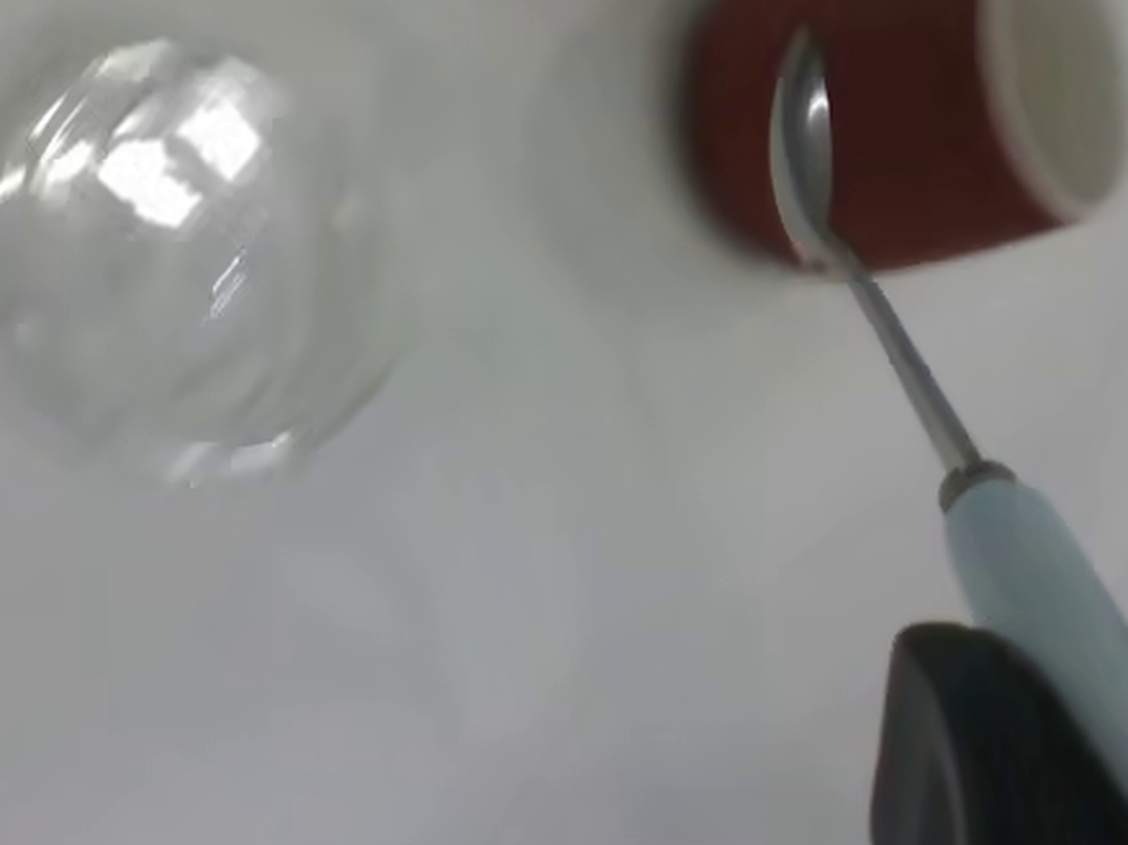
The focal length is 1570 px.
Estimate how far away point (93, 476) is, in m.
0.290
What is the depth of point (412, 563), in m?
0.344
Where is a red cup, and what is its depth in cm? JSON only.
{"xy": [959, 24], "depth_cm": 35.9}
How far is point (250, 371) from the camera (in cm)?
31.6
